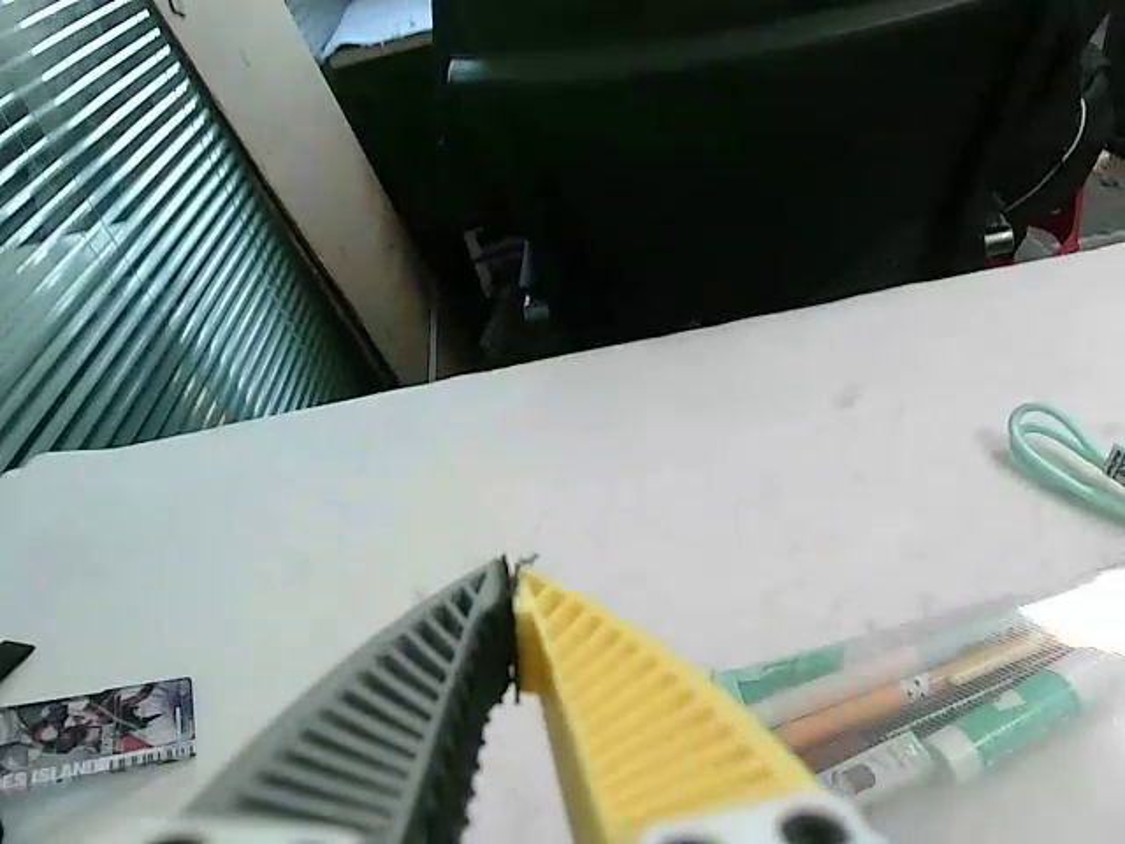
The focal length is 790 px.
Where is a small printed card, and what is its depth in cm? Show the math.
Location: (64, 739)
Edge pixels: (88, 694), (102, 772)
Size in pixels = sqrt((102 - 88)**2 + (772 - 694)**2) = 79 px
Real size ~ 4.4 cm
Depth = focal length * real size / size in pixels = 790 * 4.4 / 79 = 44.0 cm
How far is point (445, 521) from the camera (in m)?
0.478
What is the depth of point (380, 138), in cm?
141.8
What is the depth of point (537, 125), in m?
0.635
